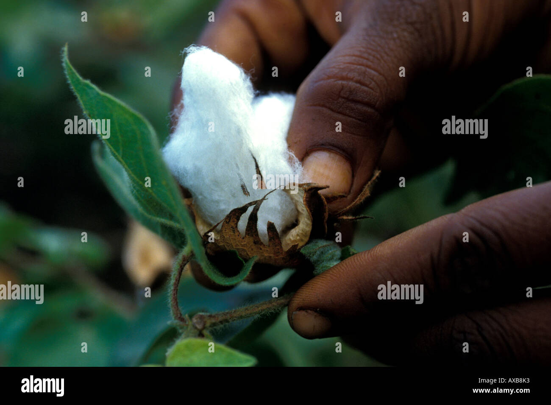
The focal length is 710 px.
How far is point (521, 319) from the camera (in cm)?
17.4
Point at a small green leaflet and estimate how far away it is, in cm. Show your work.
Position in the image: (206, 355)
Opposite edges: (168, 352), (255, 358)
Apparent size = √((255 − 168)² + (358 − 352)²) = 87 px
Physical size ≈ 1.8 cm
Distance from the camera = focal length × physical size ÷ apparent size = 710 × 1.8 ÷ 87 = 14.7 cm
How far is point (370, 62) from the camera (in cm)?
19.9
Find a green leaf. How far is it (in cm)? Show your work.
Position in the image: (135, 171)
Opposite edges: (64, 48), (223, 285)
Apparent size = √((223 − 64)² + (285 − 48)²) = 285 px
Physical size ≈ 6.2 cm
Distance from the camera = focal length × physical size ÷ apparent size = 710 × 6.2 ÷ 285 = 15.4 cm
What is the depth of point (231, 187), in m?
0.179
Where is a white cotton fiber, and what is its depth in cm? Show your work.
Position in the image: (230, 142)
Opposite edges: (196, 46), (265, 241)
Apparent size = √((265 − 196)² + (241 − 46)²) = 207 px
Physical size ≈ 5.2 cm
Distance from the camera = focal length × physical size ÷ apparent size = 710 × 5.2 ÷ 207 = 17.8 cm
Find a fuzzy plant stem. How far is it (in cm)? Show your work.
Position in the image: (240, 313)
Opposite edges: (192, 324), (290, 300)
Apparent size = √((290 − 192)² + (324 − 300)²) = 101 px
Physical size ≈ 2.4 cm
Distance from the camera = focal length × physical size ÷ apparent size = 710 × 2.4 ÷ 101 = 16.9 cm
